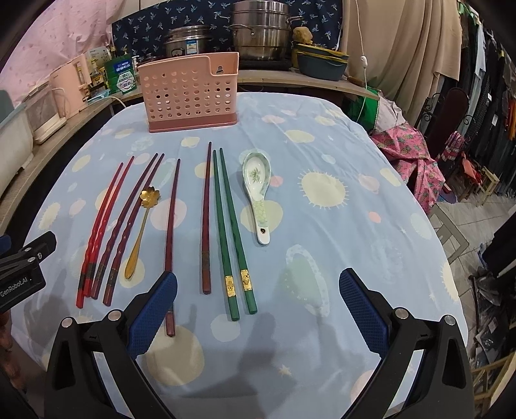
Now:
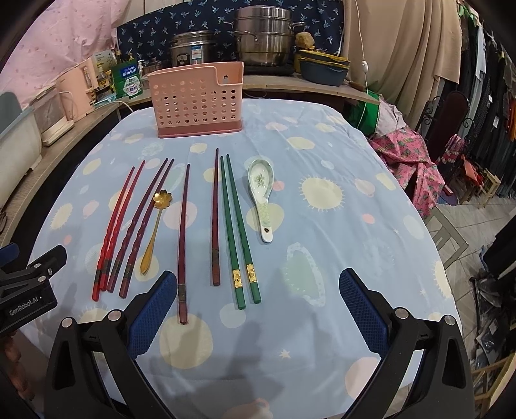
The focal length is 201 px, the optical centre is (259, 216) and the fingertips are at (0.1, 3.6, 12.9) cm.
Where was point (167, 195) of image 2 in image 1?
[154, 192]
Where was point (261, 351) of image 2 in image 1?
[257, 368]
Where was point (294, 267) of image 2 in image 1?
[294, 272]
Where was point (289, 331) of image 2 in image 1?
[289, 345]
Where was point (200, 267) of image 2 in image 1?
[188, 273]
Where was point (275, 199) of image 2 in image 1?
[273, 196]
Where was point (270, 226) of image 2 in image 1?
[266, 226]
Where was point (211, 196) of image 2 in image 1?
[202, 193]
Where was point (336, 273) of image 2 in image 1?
[337, 275]
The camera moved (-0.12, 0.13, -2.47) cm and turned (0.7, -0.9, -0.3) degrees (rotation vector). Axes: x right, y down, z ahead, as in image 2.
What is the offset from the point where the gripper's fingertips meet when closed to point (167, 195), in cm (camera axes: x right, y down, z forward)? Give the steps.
Same point in image 1: (154, 192)
Lens distortion: too large to triangulate
Depth: about 25.0 cm
Right of the camera: about -12.5 cm
Down from the camera: about -2.9 cm
Offset = (right, down, depth) - fingertips = (-12.5, -2.9, 25.0) - (0.1, 3.6, 12.9) = (-12.6, -6.5, 12.1) cm
Between the fingers? no
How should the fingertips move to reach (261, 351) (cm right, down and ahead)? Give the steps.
Same point in image 1: (257, 368)
Lens distortion: too large to triangulate
Depth: about 14.5 cm
Right of the camera: about 0.2 cm
Down from the camera: about 11.7 cm
Offset = (right, down, depth) - fingertips = (0.2, 11.7, 14.5) - (0.1, 3.6, 12.9) = (0.1, 8.1, 1.6) cm
Between the fingers? no
